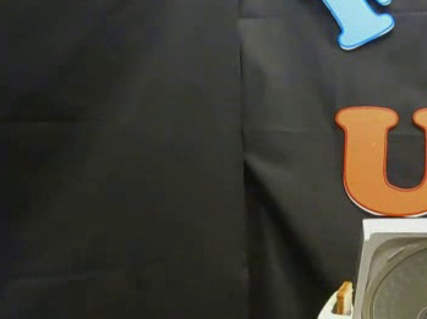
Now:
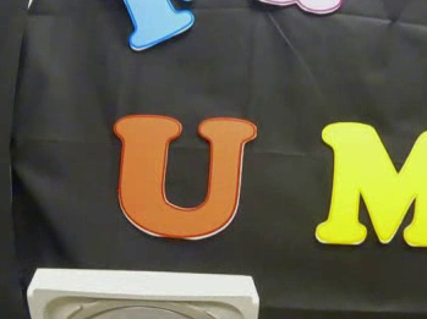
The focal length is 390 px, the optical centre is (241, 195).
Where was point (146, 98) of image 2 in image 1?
[361, 91]
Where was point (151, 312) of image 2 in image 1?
out of view
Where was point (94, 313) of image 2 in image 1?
[413, 254]
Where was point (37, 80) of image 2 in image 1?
[255, 76]
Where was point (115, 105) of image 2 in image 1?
[333, 98]
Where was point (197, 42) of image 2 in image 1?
[400, 41]
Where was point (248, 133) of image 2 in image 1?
out of view
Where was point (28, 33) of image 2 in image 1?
[241, 34]
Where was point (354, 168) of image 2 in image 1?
out of view
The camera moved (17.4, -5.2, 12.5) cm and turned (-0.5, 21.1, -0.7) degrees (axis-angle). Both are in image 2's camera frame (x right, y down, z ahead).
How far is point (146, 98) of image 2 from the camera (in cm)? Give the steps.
Match in image 1: (361, 91)
Lens distortion: too large to triangulate
Depth by eye: about 82.4 cm
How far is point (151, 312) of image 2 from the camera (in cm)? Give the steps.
Match in image 1: out of view, so can't triangulate
Depth by eye: about 34.9 cm
